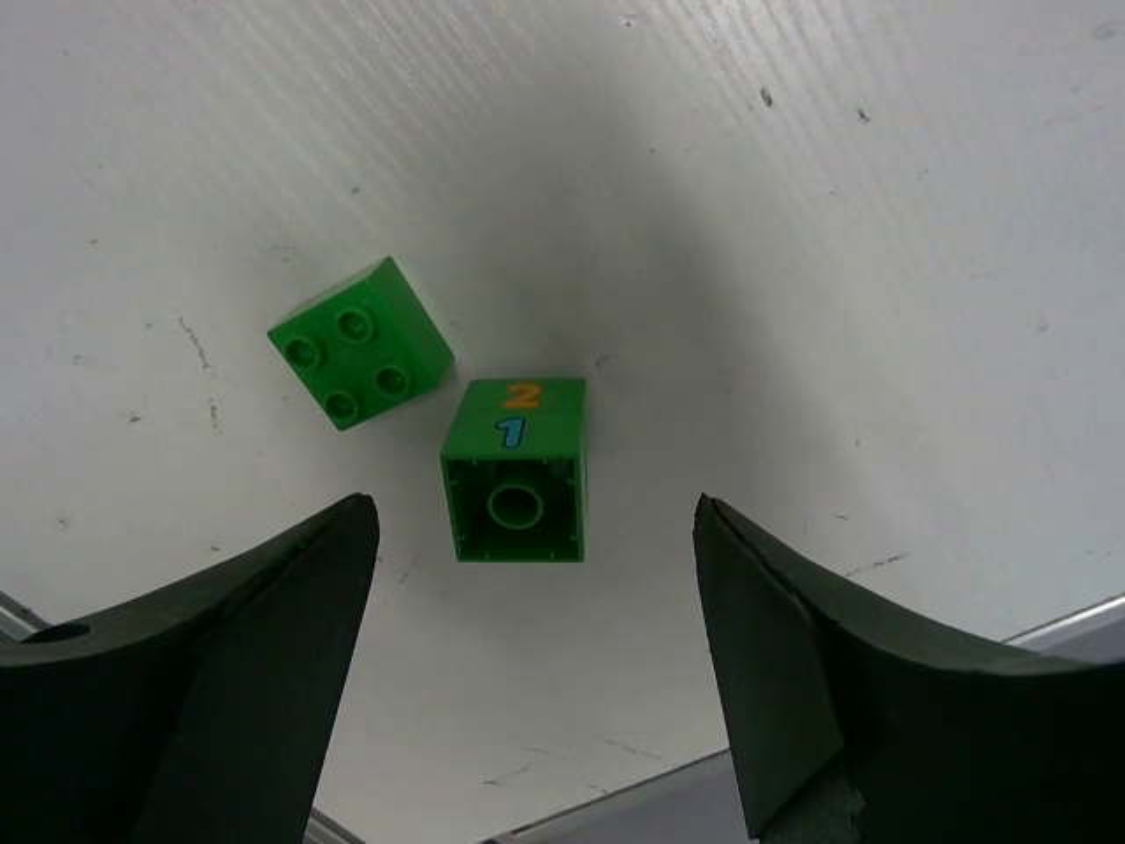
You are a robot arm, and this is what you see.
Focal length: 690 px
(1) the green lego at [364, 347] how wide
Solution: 3.5 centimeters
